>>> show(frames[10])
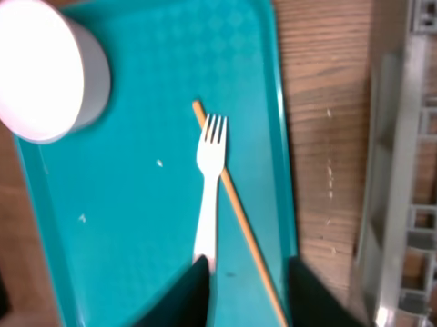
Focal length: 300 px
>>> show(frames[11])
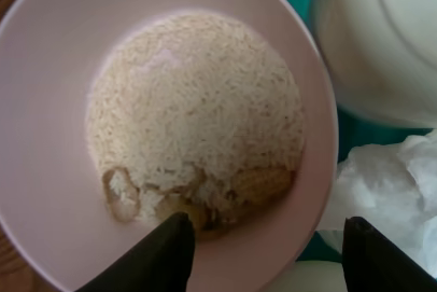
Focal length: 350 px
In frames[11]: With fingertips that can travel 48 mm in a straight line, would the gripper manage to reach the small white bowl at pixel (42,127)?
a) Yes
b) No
b
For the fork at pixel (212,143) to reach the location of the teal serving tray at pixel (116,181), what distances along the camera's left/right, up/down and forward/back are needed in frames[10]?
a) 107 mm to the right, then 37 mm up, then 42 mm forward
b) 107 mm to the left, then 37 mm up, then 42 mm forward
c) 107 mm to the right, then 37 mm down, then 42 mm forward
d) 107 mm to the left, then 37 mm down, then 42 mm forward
d
